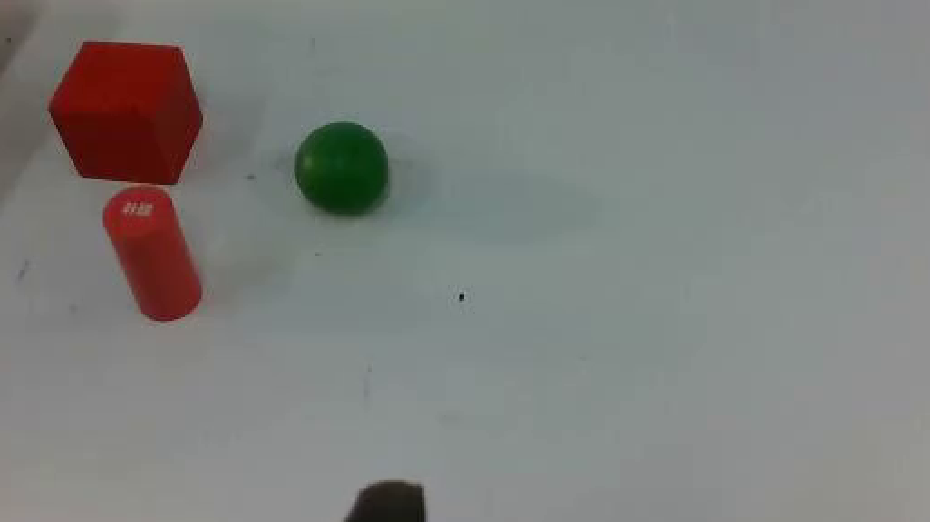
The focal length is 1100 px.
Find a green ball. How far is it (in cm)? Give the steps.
Position in the image: (339, 167)
Opposite edges: (294, 168), (387, 168)
Apparent size = 387 − 294 = 93 px
Physical size ≈ 4.2 cm
Distance from the camera = focal length × physical size / apparent size = 1100 × 4.2 / 93 = 49.7 cm
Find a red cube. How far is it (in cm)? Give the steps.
Position in the image: (125, 113)
Opposite edges: (49, 107), (201, 117)
Apparent size = √((201 − 49)² + (117 − 107)²) = 152 px
Physical size ≈ 7.4 cm
Distance from the camera = focal length × physical size / apparent size = 1100 × 7.4 / 152 = 53.6 cm
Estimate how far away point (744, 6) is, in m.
0.623
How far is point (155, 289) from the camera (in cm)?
47.0
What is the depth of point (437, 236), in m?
0.516
